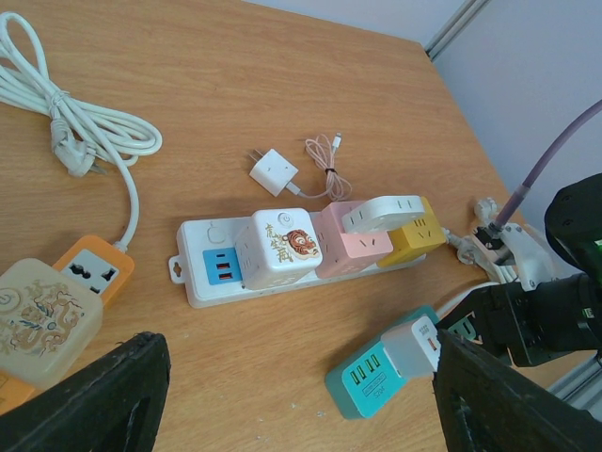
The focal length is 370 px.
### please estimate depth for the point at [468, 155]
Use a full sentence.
The range from the camera to the point at [468, 155] is 698 millimeters.

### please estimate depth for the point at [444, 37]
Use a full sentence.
The range from the camera to the point at [444, 37] is 828 millimeters.

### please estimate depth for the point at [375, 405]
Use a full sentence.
The range from the camera to the point at [375, 405] is 345 millimeters.

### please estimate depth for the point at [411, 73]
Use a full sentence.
The range from the camera to the point at [411, 73] is 747 millimeters.

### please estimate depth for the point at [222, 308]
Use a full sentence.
The range from the camera to the point at [222, 308] is 353 millimeters.

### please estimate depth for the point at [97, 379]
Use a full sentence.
The range from the camera to the point at [97, 379] is 69 millimeters.

